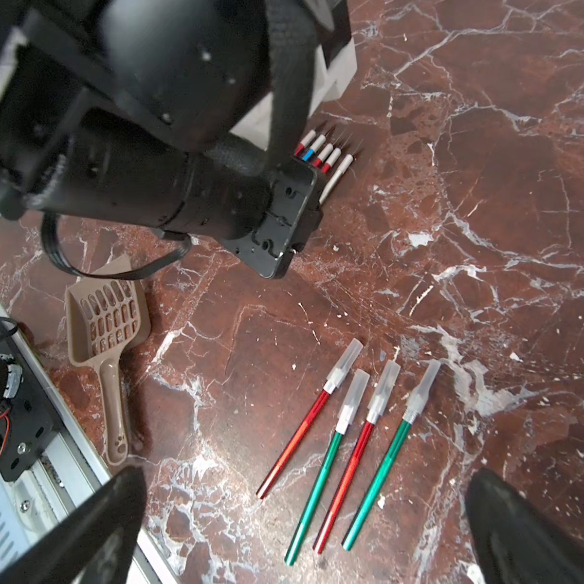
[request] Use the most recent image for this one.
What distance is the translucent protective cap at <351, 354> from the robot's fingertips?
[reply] The fingertips are 18.5 cm from the translucent protective cap at <351, 354>.
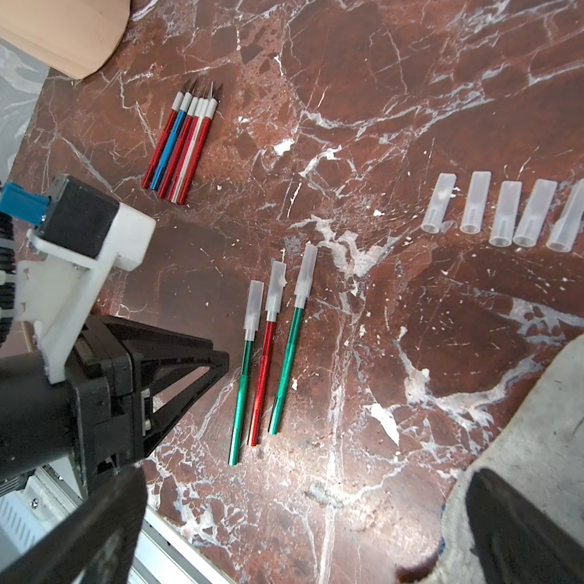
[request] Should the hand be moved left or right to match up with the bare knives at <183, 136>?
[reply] Easy: left.
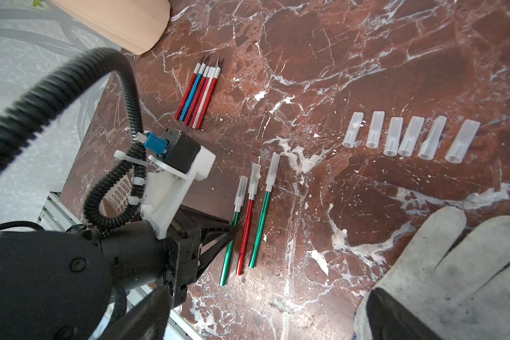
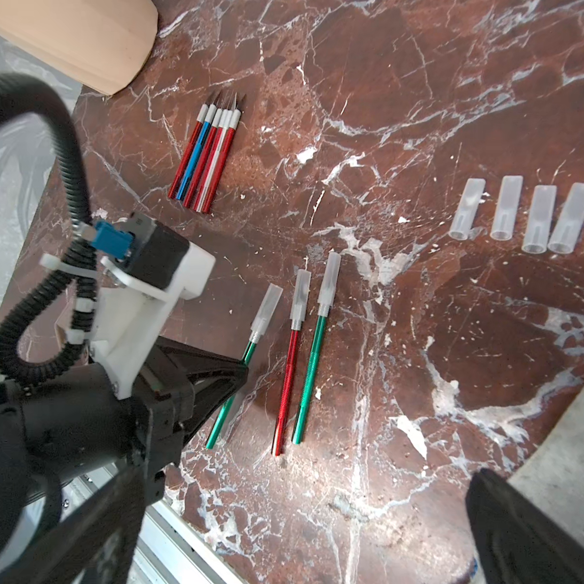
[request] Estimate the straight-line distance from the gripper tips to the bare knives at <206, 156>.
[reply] Around 36.7 cm to the bare knives at <206, 156>.
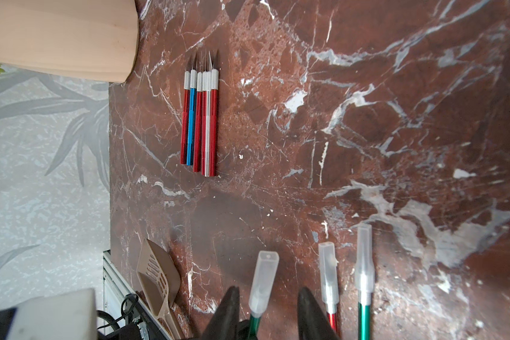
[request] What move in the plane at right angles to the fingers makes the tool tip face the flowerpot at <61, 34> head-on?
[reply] Roughly 30.0 cm left and 13.5 cm up.
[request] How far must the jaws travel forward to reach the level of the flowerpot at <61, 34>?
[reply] It's 28.5 cm.
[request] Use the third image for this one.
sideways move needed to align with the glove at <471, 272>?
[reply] About 17.3 cm right.
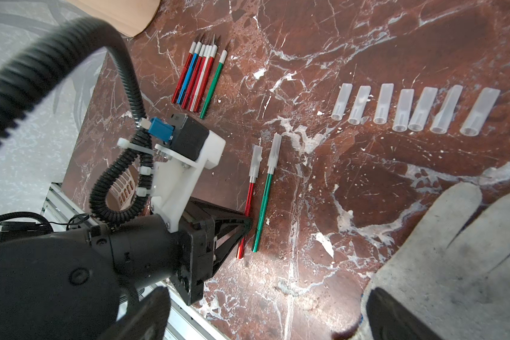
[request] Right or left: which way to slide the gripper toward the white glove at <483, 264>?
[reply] Confirmed: right.
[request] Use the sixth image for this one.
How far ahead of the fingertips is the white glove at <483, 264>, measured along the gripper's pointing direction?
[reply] 5.5 cm.
